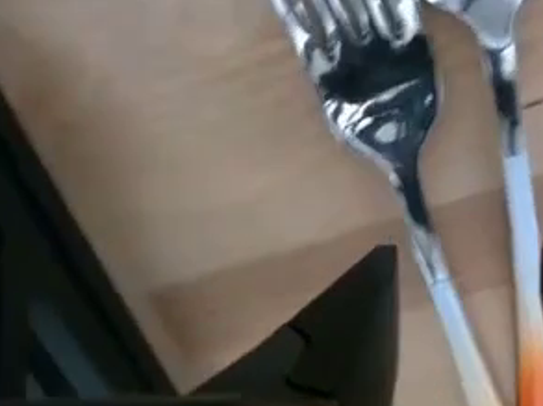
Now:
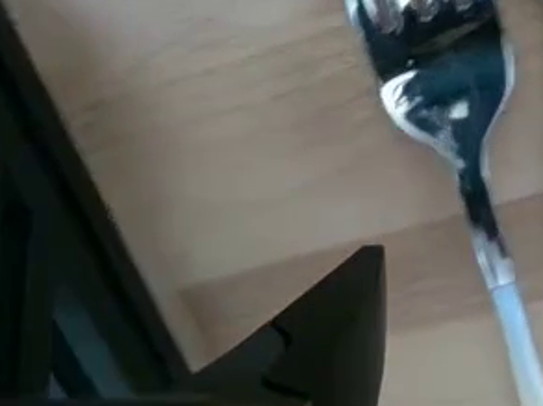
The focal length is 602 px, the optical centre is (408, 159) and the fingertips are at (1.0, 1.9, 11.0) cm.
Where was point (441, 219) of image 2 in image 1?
[383, 221]
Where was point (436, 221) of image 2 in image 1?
[379, 223]
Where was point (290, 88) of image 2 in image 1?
[243, 107]
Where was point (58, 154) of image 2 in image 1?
[27, 175]
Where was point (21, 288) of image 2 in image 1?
out of view
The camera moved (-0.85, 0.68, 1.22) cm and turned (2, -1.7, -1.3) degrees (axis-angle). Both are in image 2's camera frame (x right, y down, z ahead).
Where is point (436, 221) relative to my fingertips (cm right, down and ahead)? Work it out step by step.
In image 1: (379, 223)
Lens distortion: small
Without the rotation = (379, 223) rotated by (-2, 1.7, 1.3) degrees = (395, 244)
Disparity in x = 395 - 436 = -41 px
Pixels from centre = 395 - 408 = -13 px
Depth = (focal length * move right - pixels from centre * move ahead) / disparity = (602 * (-0.85) - (-13) * 1.22) / (-41) = (-511.7 - (-15.86)) / (-41) = -495.84 / (-41) = 12.1 cm
Right of the camera = (x - centre x) * depth / focal length = (436 - 408) * 12.1 / 602 = 0.6 cm
Down from the camera = (y - centre y) * depth / focal length = (221 - 159) * 12.1 / 602 = 1.2 cm
From the fingertips = (right, down, depth) - fingertips = (0.6, 1.2, 12.1) - (1.0, 1.9, 11.0) = (-0.4, -0.7, 1.1) cm
Is that point where the fingertips would close? maybe
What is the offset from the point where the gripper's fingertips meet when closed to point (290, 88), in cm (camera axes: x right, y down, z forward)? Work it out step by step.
In image 1: (243, 107)
Lens distortion: small
Without the rotation = (243, 107) rotated by (-2, 1.7, 1.3) degrees = (263, 125)
Disparity in y = 125 - 88 = 37 px
Pixels from centre = 125 - 159 = -34 px
Depth = (focal length * move down - pixels from centre * move ahead) / disparity = (602 * 0.68 - (-34) * 1.22) / 37 = (409.36 - (-41.48)) / 37 = 450.84 / 37 = 12.2 cm
Right of the camera = (x - centre x) * depth / focal length = (290 - 408) * 12.2 / 602 = -2.4 cm
Down from the camera = (y - centre y) * depth / focal length = (88 - 159) * 12.2 / 602 = -1.4 cm
From the fingertips = (right, down, depth) - fingertips = (-2.4, -1.4, 12.2) - (1.0, 1.9, 11.0) = (-3.4, -3.3, 1.2) cm
Is that point where the fingertips would close? no
